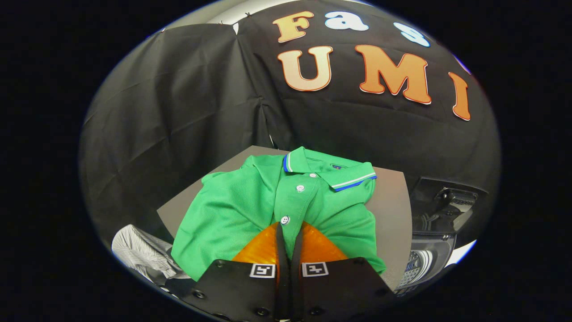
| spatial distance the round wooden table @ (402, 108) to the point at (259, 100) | round wooden table not found |
| sensor-to-point at (182, 99) distance | 42cm |
| the point at (365, 93) depth from viewpoint | 54cm |
| the table @ (393, 201) depth (from camera) | 20cm |
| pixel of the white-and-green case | no white-and-green case in view |
